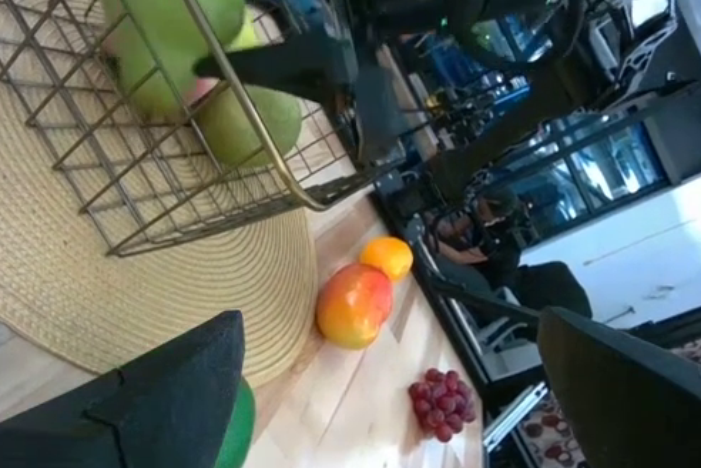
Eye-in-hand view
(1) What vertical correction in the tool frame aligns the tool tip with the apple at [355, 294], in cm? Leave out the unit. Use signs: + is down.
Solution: 11.8
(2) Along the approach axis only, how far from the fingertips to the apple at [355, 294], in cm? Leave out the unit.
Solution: 26.7
